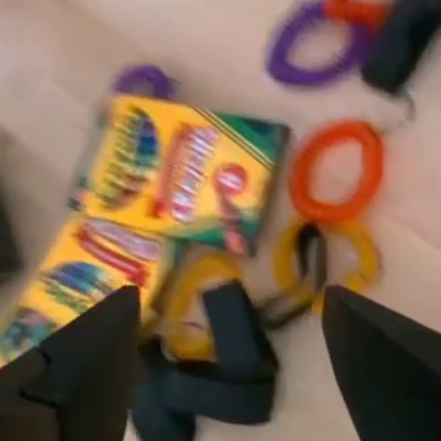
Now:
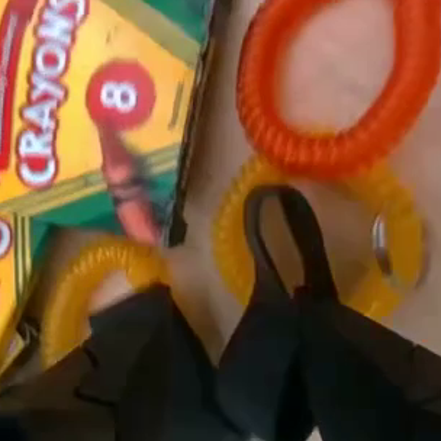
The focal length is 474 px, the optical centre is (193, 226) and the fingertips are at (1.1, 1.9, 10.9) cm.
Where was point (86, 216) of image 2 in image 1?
[206, 238]
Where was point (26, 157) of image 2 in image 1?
[178, 206]
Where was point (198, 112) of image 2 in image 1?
[269, 190]
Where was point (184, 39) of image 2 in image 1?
[264, 156]
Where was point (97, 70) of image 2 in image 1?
[219, 167]
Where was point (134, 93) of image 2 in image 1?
[237, 179]
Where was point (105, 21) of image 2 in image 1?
[225, 144]
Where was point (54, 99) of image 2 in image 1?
[196, 179]
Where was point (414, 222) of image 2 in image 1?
[372, 248]
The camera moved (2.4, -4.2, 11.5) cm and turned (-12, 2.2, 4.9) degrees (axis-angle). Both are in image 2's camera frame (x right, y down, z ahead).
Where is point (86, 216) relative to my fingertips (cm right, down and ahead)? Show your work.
Match in image 1: (206, 238)
Lens distortion: small
Corrected for the turn = (206, 238) rotated by (12, -2.2, -4.9) degrees = (185, 137)
Parallax in x = 185 - 86 = 99 px
Pixels from centre = 185 - 193 = -8 px
Depth = (focal length × move right - pixels from centre × move ahead) / parallax = (474 × 2.4 - (-8) × 11.5) / 99 = (1137.6 - (-92)) / 99 = 1229.6 / 99 = 12.4 cm
Right of the camera = (x - centre x) × depth / focal length = (86 - 193) × 12.4 / 474 = -2.8 cm
Down from the camera = (y - centre y) × depth / focal length = (216 - 226) × 12.4 / 474 = -0.3 cm
Offset = (right, down, depth) - fingertips = (-2.8, -0.3, 12.4) - (1.1, 1.9, 10.9) = (-3.9, -2.2, 1.5) cm
If I closed now, would that point be between the fingertips? no
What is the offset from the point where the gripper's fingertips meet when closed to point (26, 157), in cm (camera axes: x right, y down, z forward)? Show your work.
Match in image 1: (178, 206)
Lens distortion: small
Corrected for the turn = (178, 206) rotated by (12, -2.2, -4.9) degrees = (153, 106)
Parallax in x = 153 - 26 = 127 px
Pixels from centre = 153 - 193 = -40 px
Depth = (focal length × move right - pixels from centre × move ahead) / parallax = (474 × 2.4 - (-40) × 11.5) / 127 = (1137.6 - (-460)) / 127 = 1597.6 / 127 = 12.6 cm
Right of the camera = (x - centre x) × depth / focal length = (26 - 193) × 12.6 / 474 = -4.4 cm
Down from the camera = (y - centre y) × depth / focal length = (157 - 226) × 12.6 / 474 = -1.8 cm
Offset = (right, down, depth) - fingertips = (-4.4, -1.8, 12.6) - (1.1, 1.9, 10.9) = (-5.5, -3.7, 1.7) cm
If I closed now, would that point be between the fingertips? no
